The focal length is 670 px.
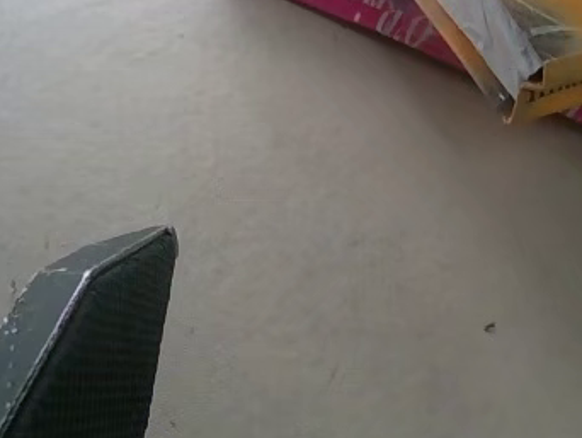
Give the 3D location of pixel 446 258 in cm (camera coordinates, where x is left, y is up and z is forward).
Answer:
(-3.6, -0.9, 15.2)

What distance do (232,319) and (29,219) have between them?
0.152 feet

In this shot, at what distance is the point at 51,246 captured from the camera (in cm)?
13.8

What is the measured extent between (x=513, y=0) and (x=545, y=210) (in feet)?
0.172

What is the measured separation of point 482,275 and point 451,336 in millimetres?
18

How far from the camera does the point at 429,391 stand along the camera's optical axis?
0.435 feet

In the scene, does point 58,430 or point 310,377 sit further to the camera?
point 310,377

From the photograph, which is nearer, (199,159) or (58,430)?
(58,430)

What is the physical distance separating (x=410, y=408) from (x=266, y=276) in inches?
1.56

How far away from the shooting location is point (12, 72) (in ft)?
0.536

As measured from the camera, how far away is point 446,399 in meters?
0.132

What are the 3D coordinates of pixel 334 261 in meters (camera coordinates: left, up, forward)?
(-0.010, -0.009, 0.147)

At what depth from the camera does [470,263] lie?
0.152 meters

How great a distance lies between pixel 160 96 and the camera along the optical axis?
0.547ft

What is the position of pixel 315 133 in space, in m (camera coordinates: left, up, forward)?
(-0.006, 0.021, 0.168)

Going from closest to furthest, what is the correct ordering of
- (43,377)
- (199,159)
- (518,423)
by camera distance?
(43,377), (518,423), (199,159)

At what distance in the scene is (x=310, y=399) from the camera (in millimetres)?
128

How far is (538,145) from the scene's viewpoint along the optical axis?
177 millimetres

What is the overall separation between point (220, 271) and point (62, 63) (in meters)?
0.069

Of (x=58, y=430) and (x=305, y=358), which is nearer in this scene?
(x=58, y=430)

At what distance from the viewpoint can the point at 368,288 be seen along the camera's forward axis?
0.473 feet

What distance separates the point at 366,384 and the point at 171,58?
0.097 metres

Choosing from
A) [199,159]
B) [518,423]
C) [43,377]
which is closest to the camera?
[43,377]
